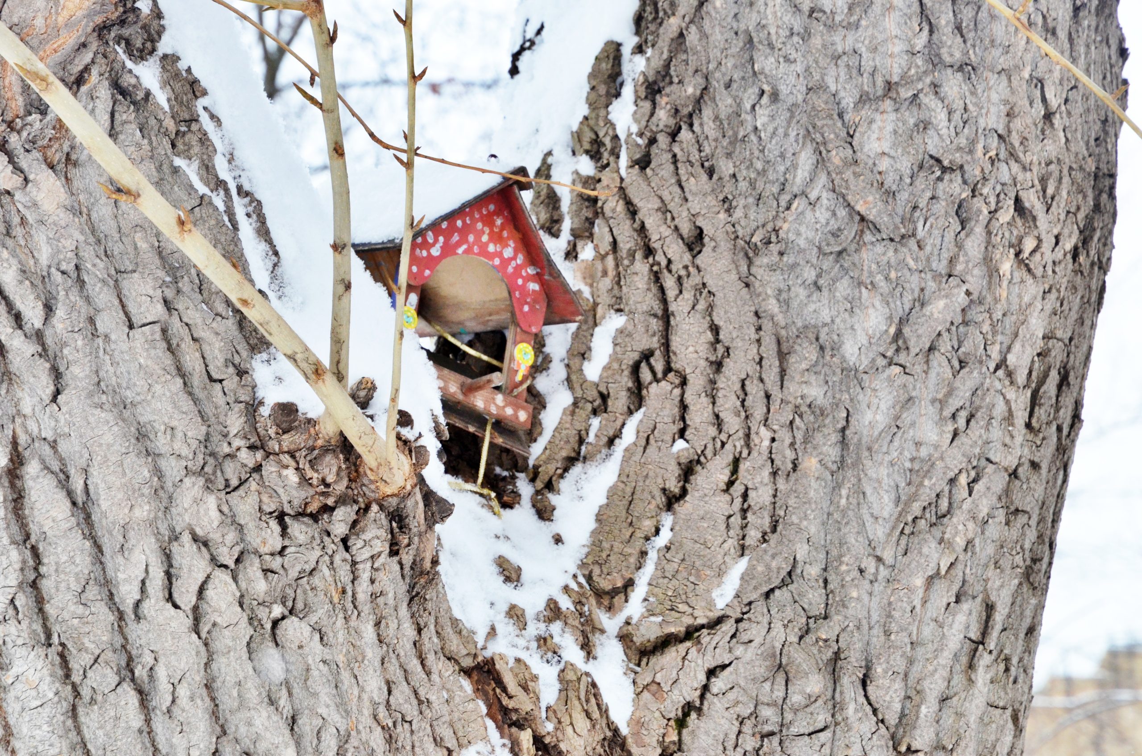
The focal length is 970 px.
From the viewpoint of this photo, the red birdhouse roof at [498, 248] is eighty-eight centimetres away.
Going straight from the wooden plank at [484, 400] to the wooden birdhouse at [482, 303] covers ten centimetres.
